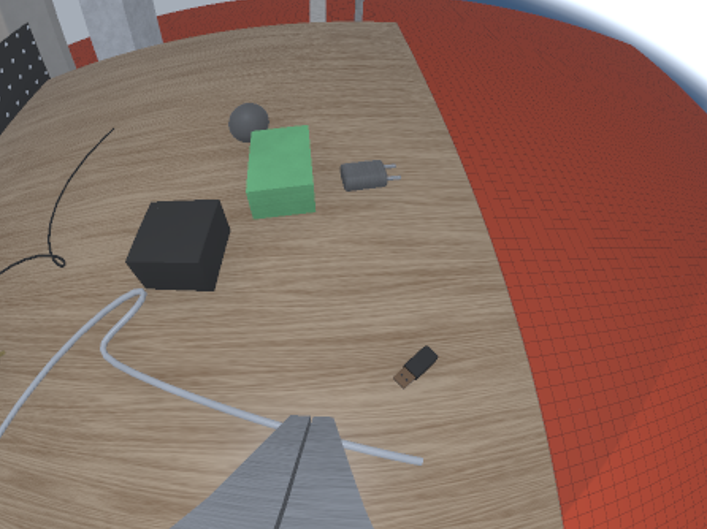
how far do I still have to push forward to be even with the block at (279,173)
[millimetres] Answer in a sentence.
Projected onto the approach axis, the distance from the fingertips to the block at (279,173) comes to 236 millimetres.
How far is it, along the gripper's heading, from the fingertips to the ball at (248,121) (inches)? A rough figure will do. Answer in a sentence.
The approach-axis offset between the TCP and the ball at (248,121) is 12 inches.
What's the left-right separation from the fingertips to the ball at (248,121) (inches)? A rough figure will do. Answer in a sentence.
Taken left-right from the claw, the ball at (248,121) is located 5 inches to the left.
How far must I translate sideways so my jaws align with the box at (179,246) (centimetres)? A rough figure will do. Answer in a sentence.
The arm's lateral step to align the jaws with the box at (179,246) is 13 centimetres to the left.
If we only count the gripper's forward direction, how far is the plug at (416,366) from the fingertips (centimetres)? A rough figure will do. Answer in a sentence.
In the pointing direction, the distance still to close between the jaws and the plug at (416,366) is 15 centimetres.
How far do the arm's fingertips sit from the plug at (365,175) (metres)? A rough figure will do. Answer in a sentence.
The plug at (365,175) lies roughly 0.29 metres from the fingertips.
